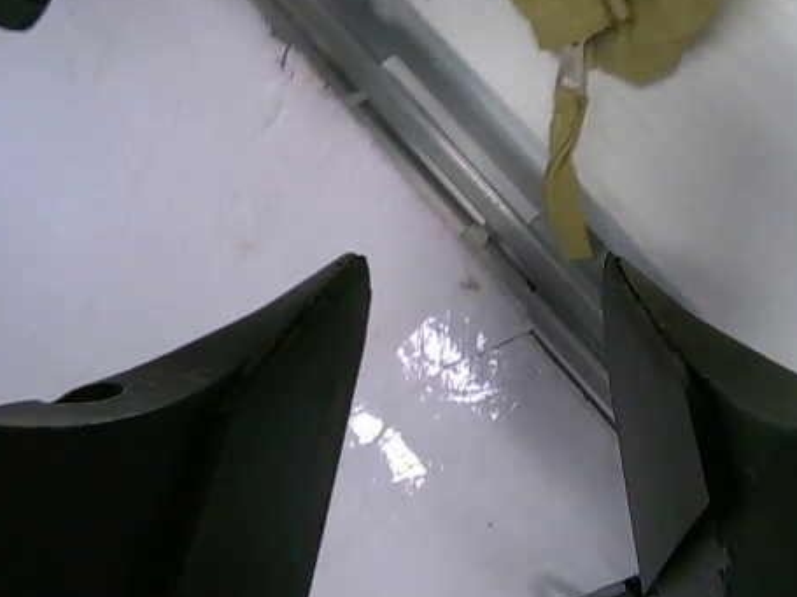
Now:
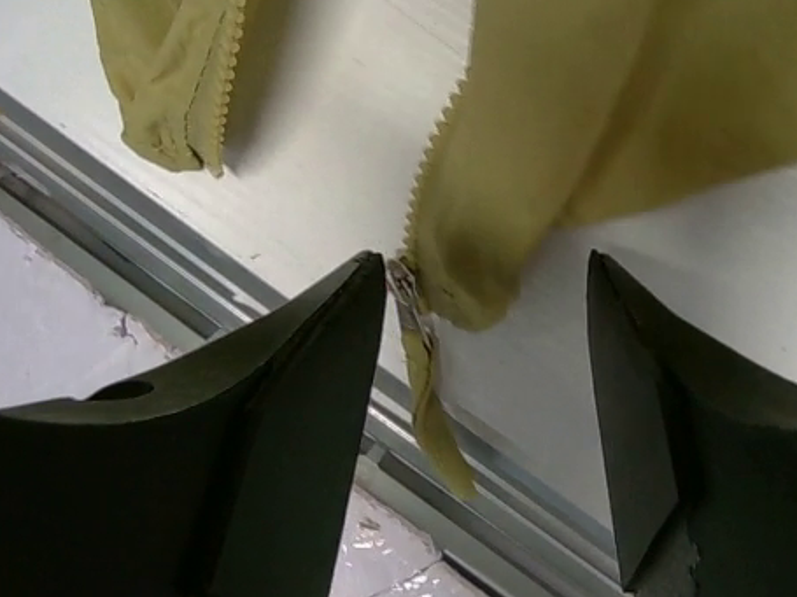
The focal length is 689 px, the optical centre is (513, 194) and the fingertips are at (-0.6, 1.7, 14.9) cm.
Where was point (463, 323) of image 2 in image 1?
[629, 72]
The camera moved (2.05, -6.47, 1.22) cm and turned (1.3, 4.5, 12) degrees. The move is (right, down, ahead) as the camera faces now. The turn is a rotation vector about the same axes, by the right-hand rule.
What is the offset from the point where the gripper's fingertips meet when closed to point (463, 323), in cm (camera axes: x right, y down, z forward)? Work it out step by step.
Match in image 1: (629, 72)
Lens distortion: small
With the camera's turn undone = (629, 72) rotated by (-1.3, -4.5, -12) degrees = (548, 73)
Shift in y = 73 − 323 = -250 px
Pixels from centre = 73 − 194 = -121 px
Depth = (focal length × move down − pixels from centre × move ahead) / shift = (689 × (-6.47) − (-121) × 1.22) / (-250) = (-4457.83 − (-147.62)) / (-250) = -4310.21 / (-250) = 17.2 cm
Right of the camera = (x − centre x) × depth / focal length = (463 − 513) × 17.2 / 689 = -1.2 cm
Down from the camera = (y − centre y) × depth / focal length = (323 − 194) × 17.2 / 689 = 3.2 cm
From the fingertips = (right, down, depth) − fingertips = (-1.2, 3.2, 17.2) − (-0.6, 1.7, 14.9) = (-0.6, 1.5, 2.3) cm
Between the fingers? no
